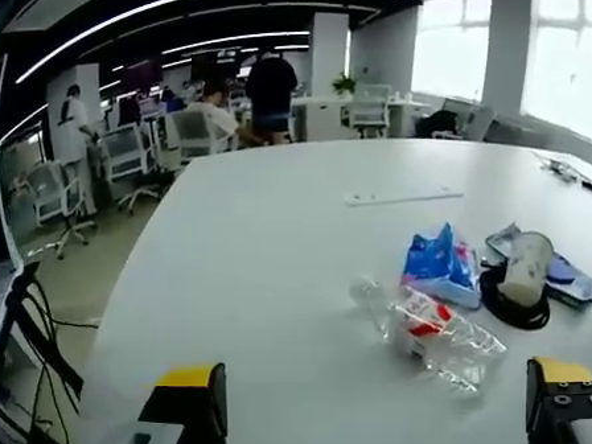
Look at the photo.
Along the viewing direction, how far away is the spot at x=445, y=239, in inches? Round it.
That's 14in.
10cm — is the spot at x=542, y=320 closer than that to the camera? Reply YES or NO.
NO
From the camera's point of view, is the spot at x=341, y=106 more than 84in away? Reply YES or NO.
YES
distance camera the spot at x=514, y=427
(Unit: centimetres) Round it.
Around 14cm.
